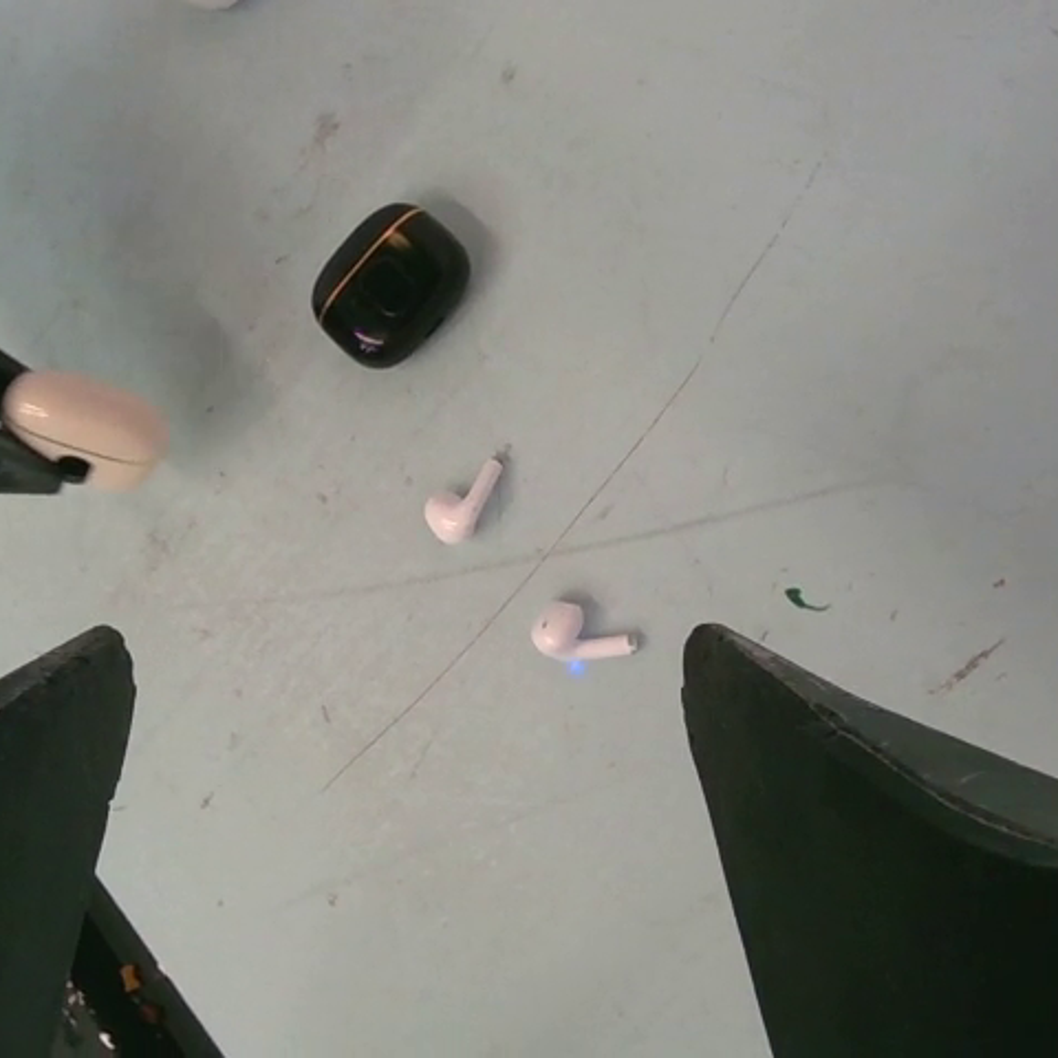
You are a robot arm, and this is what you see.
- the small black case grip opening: 0.052 metres
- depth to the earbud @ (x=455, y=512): 0.310 metres
